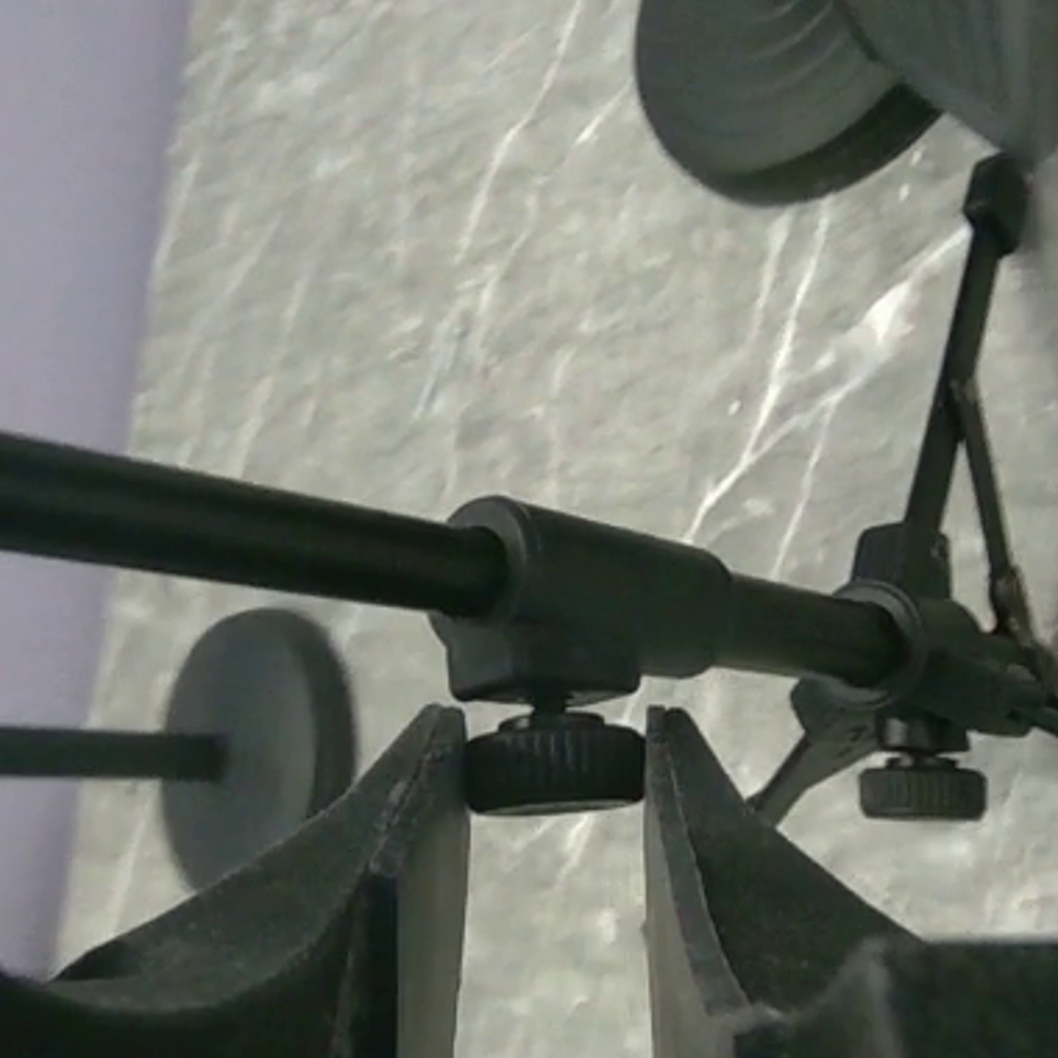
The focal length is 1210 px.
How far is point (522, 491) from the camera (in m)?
0.371
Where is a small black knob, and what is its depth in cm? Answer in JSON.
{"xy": [558, 761], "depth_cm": 13.8}
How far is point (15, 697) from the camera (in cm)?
56.3
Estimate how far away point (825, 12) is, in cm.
29.2
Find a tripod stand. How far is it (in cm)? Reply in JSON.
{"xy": [583, 608], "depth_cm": 13.8}
